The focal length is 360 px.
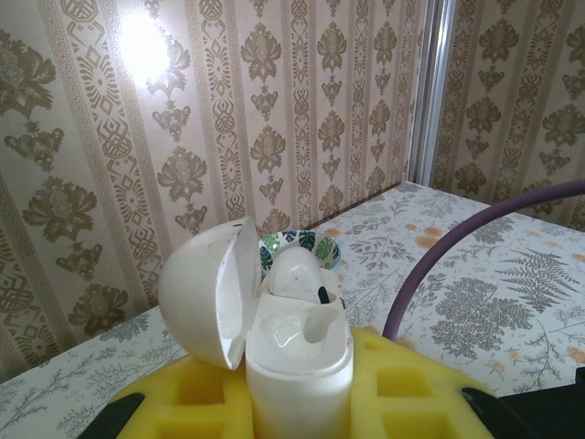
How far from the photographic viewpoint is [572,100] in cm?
60.1

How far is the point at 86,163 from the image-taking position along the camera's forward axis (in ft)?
1.251

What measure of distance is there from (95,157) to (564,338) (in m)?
0.563

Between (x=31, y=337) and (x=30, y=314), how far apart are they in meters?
0.029

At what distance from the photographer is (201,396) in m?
0.070

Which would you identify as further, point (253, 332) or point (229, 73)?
point (229, 73)

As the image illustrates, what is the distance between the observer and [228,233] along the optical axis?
0.249 ft

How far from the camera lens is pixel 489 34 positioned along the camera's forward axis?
0.659 m

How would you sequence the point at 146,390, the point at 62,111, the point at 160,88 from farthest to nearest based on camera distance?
the point at 160,88
the point at 62,111
the point at 146,390

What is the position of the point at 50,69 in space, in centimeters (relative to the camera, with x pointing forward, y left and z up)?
(33.5, 23.3, 14.3)

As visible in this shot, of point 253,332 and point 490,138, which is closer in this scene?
point 253,332

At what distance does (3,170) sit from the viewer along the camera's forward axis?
1.100ft

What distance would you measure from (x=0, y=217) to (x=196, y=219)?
21.5cm

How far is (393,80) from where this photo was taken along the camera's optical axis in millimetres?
700

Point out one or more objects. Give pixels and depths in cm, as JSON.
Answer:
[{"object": "white charging case", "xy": [302, 402], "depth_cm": 5.8}]

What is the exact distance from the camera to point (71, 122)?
360 millimetres

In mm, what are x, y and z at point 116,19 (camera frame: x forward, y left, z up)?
(358, 182, 204)

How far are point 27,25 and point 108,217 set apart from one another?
0.651 ft
